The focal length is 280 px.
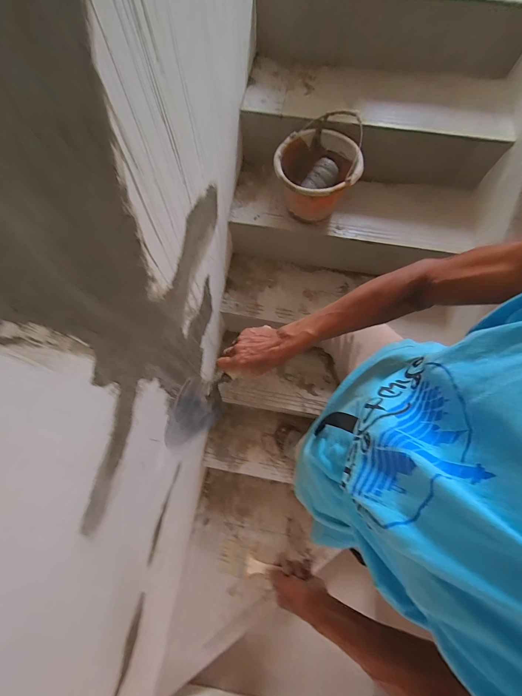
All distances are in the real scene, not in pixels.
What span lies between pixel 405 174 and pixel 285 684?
2.13 meters

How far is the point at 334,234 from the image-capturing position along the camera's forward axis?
95.6 cm

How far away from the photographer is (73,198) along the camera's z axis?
0.30 metres

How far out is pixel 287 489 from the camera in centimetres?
130.9

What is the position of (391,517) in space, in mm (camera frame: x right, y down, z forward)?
(105, 136, 227)

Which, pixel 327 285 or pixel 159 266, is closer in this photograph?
pixel 159 266

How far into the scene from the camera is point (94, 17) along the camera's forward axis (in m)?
0.28

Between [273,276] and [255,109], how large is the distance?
521mm

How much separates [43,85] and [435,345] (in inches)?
24.57

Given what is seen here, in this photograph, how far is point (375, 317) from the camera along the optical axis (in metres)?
0.44

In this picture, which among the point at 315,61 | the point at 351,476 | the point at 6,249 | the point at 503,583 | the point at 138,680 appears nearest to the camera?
the point at 503,583

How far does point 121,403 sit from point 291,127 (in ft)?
3.22

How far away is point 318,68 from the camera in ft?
2.95

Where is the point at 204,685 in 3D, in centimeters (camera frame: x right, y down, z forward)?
(-23.2, 138.2, 115.9)

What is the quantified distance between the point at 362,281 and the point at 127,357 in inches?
36.08

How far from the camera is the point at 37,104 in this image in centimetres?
24.3

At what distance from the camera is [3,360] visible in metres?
0.25

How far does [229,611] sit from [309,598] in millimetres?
1040

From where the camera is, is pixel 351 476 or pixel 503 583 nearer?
pixel 503 583

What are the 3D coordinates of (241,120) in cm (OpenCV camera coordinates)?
(-6.1, -72.9, 90.5)

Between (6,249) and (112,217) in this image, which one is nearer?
(6,249)

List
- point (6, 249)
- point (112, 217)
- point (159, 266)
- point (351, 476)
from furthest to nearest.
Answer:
point (159, 266)
point (112, 217)
point (351, 476)
point (6, 249)

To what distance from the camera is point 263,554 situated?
1225mm
